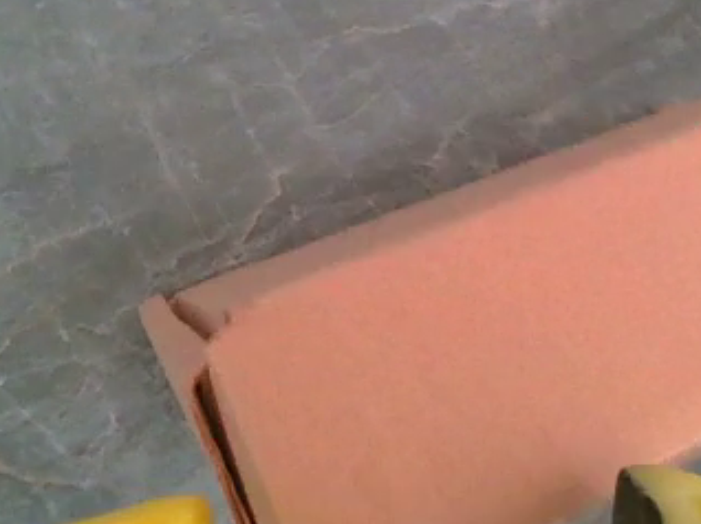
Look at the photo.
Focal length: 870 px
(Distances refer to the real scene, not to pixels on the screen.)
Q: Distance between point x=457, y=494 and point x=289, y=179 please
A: 12.4 cm.
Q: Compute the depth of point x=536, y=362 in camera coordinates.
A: 10.9 cm.
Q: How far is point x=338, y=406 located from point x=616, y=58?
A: 17.0 cm.
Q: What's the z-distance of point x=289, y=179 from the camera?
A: 21.3 cm.
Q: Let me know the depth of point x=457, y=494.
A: 10.1 cm.
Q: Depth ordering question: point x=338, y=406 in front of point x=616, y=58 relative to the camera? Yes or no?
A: Yes.
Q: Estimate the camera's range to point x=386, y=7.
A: 21.7 cm.
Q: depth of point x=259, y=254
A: 21.2 cm.
